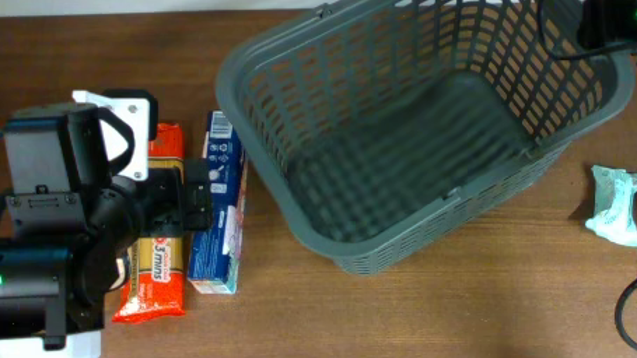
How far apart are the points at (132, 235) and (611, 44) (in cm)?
50.1
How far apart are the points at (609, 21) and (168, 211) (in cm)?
47.6
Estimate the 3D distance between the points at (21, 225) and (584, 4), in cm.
57.0
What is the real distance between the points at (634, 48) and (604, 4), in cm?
5.6
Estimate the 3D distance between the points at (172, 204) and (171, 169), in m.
0.03
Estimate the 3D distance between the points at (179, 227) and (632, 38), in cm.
48.6
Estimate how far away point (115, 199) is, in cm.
50.3
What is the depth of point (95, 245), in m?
0.42
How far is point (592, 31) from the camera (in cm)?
68.0
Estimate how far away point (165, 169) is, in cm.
55.3
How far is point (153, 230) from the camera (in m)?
0.57
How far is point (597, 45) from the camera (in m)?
0.69
